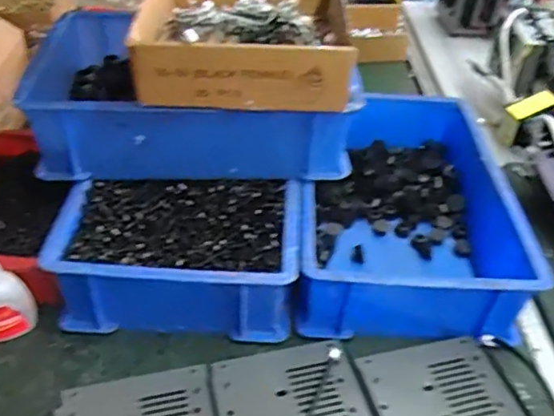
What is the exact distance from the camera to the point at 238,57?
42.5 cm

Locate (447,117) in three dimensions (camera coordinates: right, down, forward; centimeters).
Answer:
(21.1, -11.2, 69.4)

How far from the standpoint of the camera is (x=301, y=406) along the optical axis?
0.434 metres

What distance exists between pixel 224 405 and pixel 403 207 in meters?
0.300

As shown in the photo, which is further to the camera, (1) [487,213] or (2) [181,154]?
(1) [487,213]

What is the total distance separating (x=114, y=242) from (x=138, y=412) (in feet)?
0.469

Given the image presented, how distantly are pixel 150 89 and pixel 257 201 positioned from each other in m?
0.141

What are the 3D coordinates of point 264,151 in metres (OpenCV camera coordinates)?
(-0.011, -0.051, 0.509)

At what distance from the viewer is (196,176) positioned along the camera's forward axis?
526 mm

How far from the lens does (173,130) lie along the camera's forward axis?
18.91 inches

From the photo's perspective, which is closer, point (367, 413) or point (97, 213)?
point (367, 413)

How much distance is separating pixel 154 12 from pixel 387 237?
1.065 feet

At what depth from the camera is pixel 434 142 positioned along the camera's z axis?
69.6 cm

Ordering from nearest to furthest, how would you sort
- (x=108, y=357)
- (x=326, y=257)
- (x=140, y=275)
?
1. (x=140, y=275)
2. (x=108, y=357)
3. (x=326, y=257)

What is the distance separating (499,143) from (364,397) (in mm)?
478

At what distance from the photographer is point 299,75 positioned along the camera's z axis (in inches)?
17.31

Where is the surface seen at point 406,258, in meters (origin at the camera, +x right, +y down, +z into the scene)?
(0.133, 0.052, 0.579)

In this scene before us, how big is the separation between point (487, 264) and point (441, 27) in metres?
0.700

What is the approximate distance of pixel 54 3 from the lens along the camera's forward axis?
79.2cm

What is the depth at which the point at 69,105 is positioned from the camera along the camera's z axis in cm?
44.7

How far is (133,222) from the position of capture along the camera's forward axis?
0.509 metres

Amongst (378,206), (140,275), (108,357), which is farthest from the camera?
(378,206)

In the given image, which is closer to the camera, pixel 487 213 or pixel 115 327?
pixel 115 327
